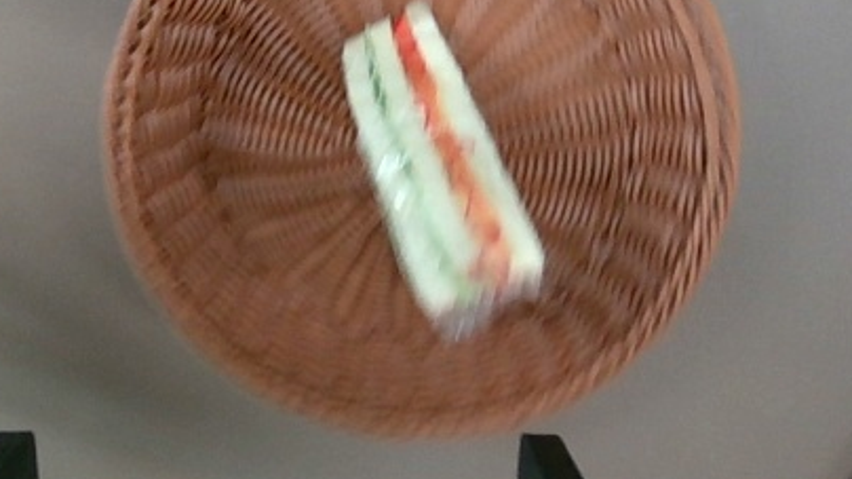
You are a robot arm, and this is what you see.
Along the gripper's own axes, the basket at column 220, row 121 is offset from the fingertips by 52mm to the left, 40mm up and 277mm forward.
